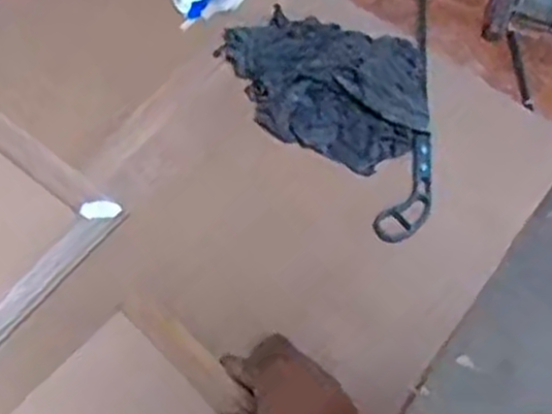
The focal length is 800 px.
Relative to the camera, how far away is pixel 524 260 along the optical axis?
1639 millimetres

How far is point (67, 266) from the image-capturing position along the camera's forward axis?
0.72 m

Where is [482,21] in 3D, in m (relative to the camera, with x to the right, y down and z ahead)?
(0.222, -0.200, 0.873)

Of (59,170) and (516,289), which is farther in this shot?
(516,289)

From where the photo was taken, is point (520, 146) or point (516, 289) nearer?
point (520, 146)

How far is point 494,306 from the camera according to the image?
1639mm

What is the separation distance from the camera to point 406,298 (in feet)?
2.48

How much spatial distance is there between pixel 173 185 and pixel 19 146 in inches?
6.05

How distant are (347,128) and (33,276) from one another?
32.6cm

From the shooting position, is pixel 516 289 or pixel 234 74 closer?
pixel 234 74

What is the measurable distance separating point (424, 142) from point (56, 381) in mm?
408

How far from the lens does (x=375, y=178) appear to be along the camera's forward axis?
77.5cm

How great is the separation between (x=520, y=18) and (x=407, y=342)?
378 mm

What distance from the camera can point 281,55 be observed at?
80.0 cm

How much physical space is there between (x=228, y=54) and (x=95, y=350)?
0.33 metres

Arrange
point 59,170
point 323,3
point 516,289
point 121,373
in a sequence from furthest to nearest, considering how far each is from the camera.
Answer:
point 516,289 → point 323,3 → point 59,170 → point 121,373

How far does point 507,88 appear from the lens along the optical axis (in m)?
0.85

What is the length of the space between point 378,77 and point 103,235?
0.30 meters

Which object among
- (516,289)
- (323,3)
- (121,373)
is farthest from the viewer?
(516,289)

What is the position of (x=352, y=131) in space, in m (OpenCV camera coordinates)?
(0.075, -0.073, 0.790)

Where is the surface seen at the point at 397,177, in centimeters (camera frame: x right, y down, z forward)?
(11.7, -2.9, 77.5)

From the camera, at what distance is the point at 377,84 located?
0.78 m

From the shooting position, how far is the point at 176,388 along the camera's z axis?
27.16 inches
